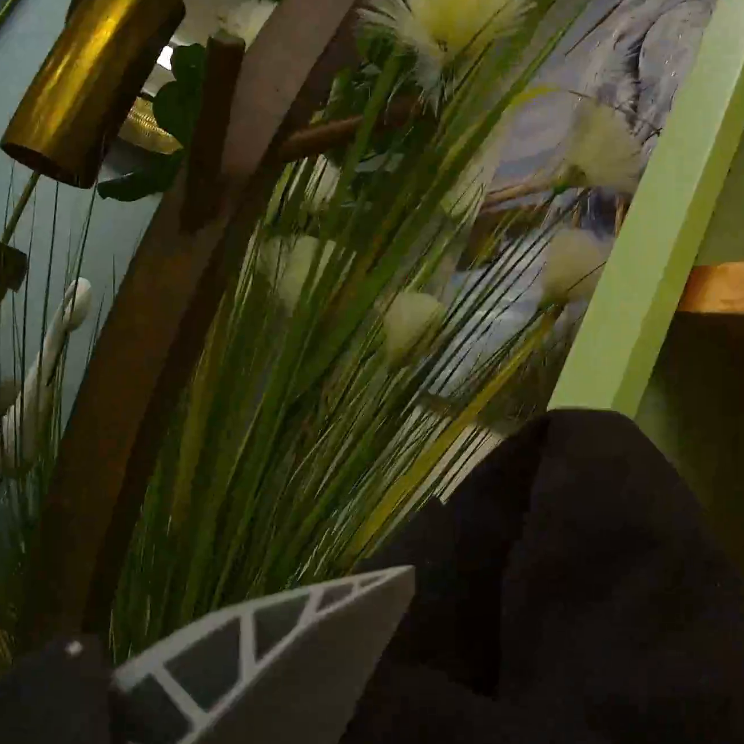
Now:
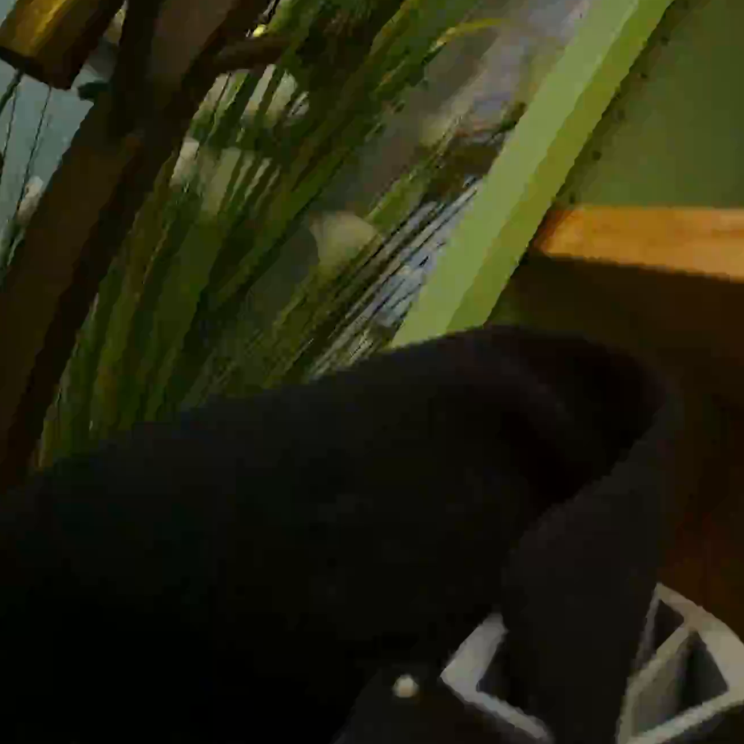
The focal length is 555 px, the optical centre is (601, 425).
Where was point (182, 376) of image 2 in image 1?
[266, 468]
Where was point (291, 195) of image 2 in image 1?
[367, 278]
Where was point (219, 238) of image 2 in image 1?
[300, 326]
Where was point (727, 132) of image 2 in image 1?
out of view
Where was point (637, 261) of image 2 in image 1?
out of view
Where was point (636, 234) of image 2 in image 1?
out of view
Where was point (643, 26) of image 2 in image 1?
out of view
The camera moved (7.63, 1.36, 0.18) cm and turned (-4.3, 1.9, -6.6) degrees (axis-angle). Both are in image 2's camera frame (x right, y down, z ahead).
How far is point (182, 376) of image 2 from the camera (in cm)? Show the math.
Same point in image 1: (266, 468)
Lens distortion: too large to triangulate
Depth ≈ 55.9 cm
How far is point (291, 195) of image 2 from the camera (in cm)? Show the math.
Same point in image 1: (367, 278)
Lens distortion: too large to triangulate
Depth ≈ 51.5 cm
